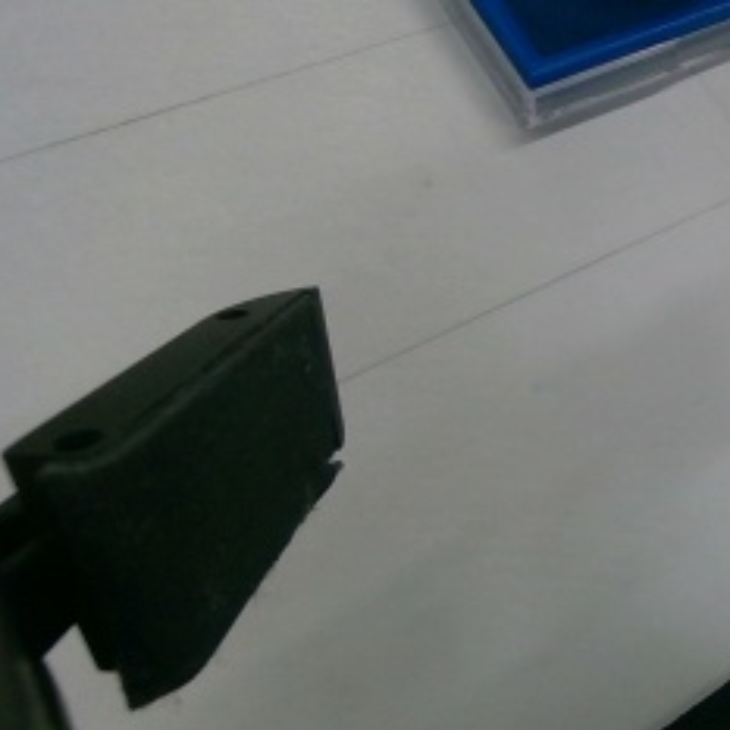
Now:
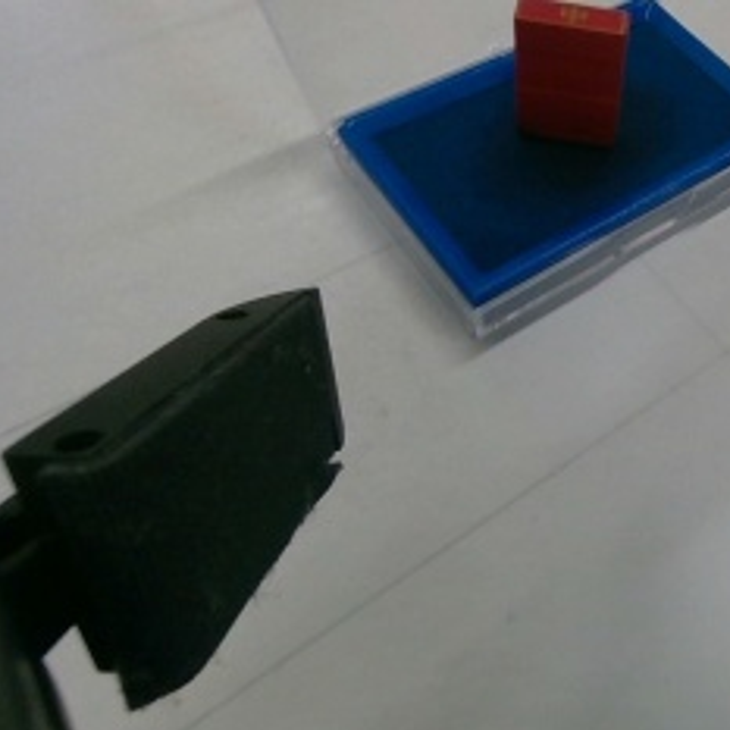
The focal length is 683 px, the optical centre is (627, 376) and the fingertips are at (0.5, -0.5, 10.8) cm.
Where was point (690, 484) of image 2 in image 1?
[723, 295]
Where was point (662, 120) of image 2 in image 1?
out of view
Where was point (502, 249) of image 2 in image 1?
[563, 35]
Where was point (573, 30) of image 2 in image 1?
out of view
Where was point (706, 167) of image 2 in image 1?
out of view
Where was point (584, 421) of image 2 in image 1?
[626, 222]
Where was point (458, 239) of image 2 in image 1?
[518, 14]
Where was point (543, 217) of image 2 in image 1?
[607, 11]
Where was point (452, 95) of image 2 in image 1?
out of view
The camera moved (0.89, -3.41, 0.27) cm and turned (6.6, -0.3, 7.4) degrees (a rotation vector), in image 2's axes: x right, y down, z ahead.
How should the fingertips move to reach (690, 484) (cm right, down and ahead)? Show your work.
Same point in image 1: (723, 295)
Lens distortion: small
Without the rotation = (723, 295) rotated by (-6.6, 0.3, -7.4) degrees = (720, 362)
Parallax in y = 362 - 484 = -122 px
Pixels from centre = 362 - 376 = -14 px
Depth = (focal length * move down - pixels from centre * move ahead) / parallax = (683 * (-3.41) - (-14) * 0.27) / (-122) = (-2329.03 - (-3.78)) / (-122) = -2325.25 / (-122) = 19.1 cm
Right of the camera = (x - centre x) * depth / focal length = (690 - 627) * 19.1 / 683 = 1.8 cm
Down from the camera = (y - centre y) * depth / focal length = (484 - 376) * 19.1 / 683 = 3.0 cm
From the fingertips = (right, down, depth) - fingertips = (1.8, 3.0, 19.1) - (0.5, -0.5, 10.8) = (1.3, 3.5, 8.3) cm
Between the fingers? no
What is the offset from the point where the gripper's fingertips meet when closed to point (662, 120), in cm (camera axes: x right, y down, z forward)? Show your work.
Same point in image 1: out of view, so can't triangulate
Estimated depth: about 23.5 cm
Right of the camera = (x - centre x) * depth / focal length = (662 - 627) * 23.5 / 683 = 1.2 cm
Down from the camera = (y - centre y) * depth / focal length = (120 - 376) * 23.5 / 683 = -8.8 cm
From the fingertips = (right, down, depth) - fingertips = (1.2, -8.8, 23.5) - (0.5, -0.5, 10.8) = (0.7, -8.3, 12.7) cm
Between the fingers? no
